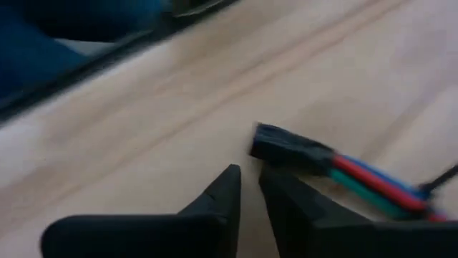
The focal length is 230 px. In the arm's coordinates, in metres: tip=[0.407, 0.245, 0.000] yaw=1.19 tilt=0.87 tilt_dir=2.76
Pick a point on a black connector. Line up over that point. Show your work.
Black connector: at (286, 149)
Spot straight below the gripper: (251, 171)
Offset right in the picture ≈ 0.014 m
Offset up in the picture ≈ 0.007 m
Picture right, in the arm's axes = (cos(yaw), sin(yaw)) = (cos(1.19), sin(1.19)) = (0.372, 0.928)
Picture up, in the arm's axes = (-sin(yaw), cos(yaw)) = (-0.928, 0.372)
Move = offset right × picture right + offset up × picture up = 0.014 × (0.372, 0.928) + 0.007 × (-0.928, 0.372) = (-0.001, 0.016) m
New position = tip + move = (0.407, 0.245) + (-0.001, 0.016) = (0.406, 0.261) m
Distance to move = √((-0.001)² + 0.016²) = 0.016 m
Lined up before moving (within 0.02 m)? 0.016 < 0.02, so yes
